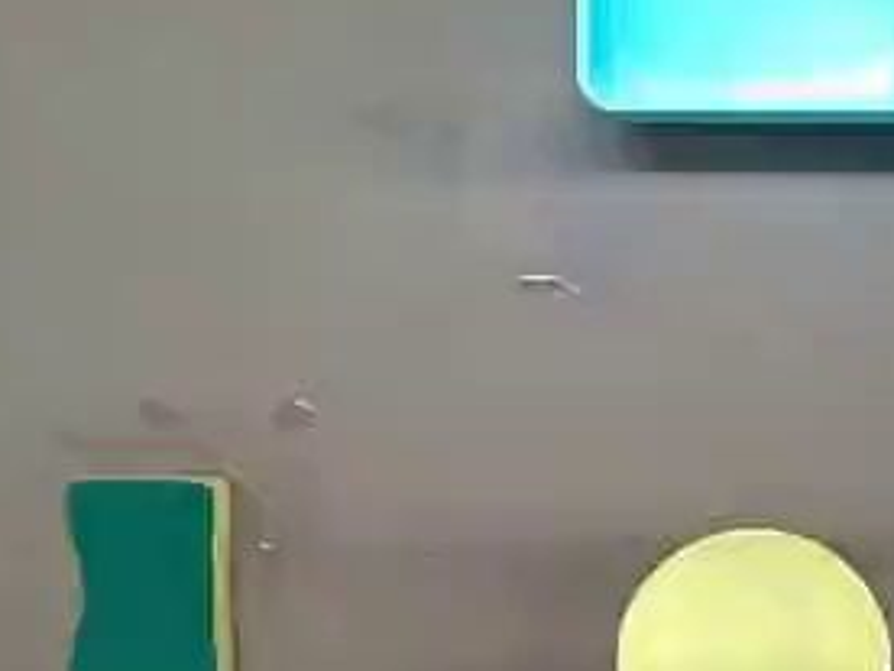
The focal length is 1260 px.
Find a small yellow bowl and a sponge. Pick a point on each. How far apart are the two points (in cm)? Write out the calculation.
Small yellow bowl: at (753, 636), depth ≈ 55.2 cm
Sponge: at (147, 533), depth ≈ 58.7 cm
Difference in the image plane ≈ 28.4 cm
Depth difference = 58.7 − 55.2 = 3.5 cm
Total distance = √(difference in the image plane² + depth difference²) = √(28.4² + 3.5²) = 28.6 cm
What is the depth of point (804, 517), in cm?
57.8
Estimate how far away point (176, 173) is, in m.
0.562
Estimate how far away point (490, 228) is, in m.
0.562
